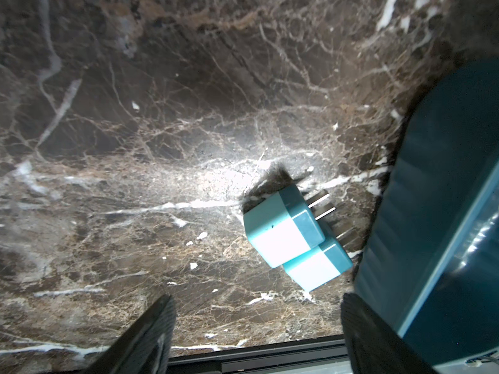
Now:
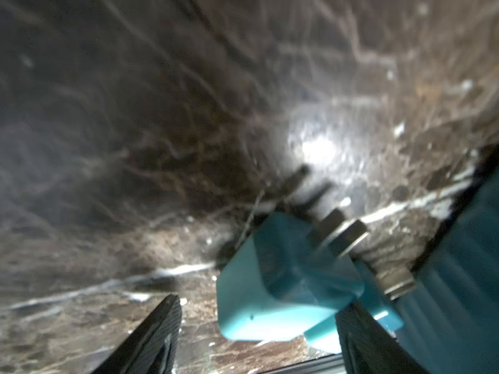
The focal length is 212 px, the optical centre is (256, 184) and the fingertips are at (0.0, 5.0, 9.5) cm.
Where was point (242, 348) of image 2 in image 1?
[237, 303]
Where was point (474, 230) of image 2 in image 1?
[389, 196]
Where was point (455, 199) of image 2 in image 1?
[380, 180]
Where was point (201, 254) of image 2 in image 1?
[224, 193]
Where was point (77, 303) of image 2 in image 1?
[143, 218]
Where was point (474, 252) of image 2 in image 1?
[391, 210]
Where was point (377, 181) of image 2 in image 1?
[328, 158]
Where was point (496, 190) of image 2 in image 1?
[396, 169]
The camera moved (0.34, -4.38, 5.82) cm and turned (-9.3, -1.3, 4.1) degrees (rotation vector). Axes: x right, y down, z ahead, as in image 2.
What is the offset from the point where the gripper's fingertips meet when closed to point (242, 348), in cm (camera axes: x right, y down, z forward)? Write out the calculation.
In image 1: (237, 303)
Lens distortion: small
Corrected for the turn = (237, 303) rotated by (9.3, 1.3, -4.1) degrees = (250, 262)
Shift in y = 262 - 348 = -86 px
Pixels from centre = 262 - 184 = 78 px
Depth = (focal length · move down - pixels from centre · move ahead) / shift = (212 · (-4.38) - 78 · 5.82) / (-86) = (-928.56 - 453.96) / (-86) = -1382.52 / (-86) = 16.1 cm
Right of the camera ≈ -1.0 cm
Down from the camera ≈ 11.7 cm
Offset = (right, down, depth) - fingertips = (-1.0, 11.7, 16.1) - (0.0, 5.0, 9.5) = (-1.0, 6.7, 6.6) cm
Would the fingertips close on that exact spot? no
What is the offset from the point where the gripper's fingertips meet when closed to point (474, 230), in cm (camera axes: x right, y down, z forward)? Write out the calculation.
In image 1: (389, 196)
Lens distortion: small
Corrected for the turn = (389, 196) rotated by (9.3, 1.3, -4.1) degrees = (396, 151)
Shift in y = 151 - 230 = -79 px
Pixels from centre = 151 - 184 = -33 px
Depth = (focal length · move down - pixels from centre · move ahead) / shift = (212 · (-4.38) - (-33) · 5.82) / (-79) = (-928.56 - (-192.06)) / (-79) = -736.5 / (-79) = 9.3 cm
Right of the camera = (x - centre x) · depth / focal length = (474 - 256) · 9.3 / 212 = 9.6 cm
Down from the camera = (y - centre y) · depth / focal length = (230 - 184) · 9.3 / 212 = 2.0 cm
Offset = (right, down, depth) - fingertips = (9.6, 2.0, 9.3) - (0.0, 5.0, 9.5) = (9.6, -3.0, -0.2) cm
Would the fingertips close on that exact spot? no
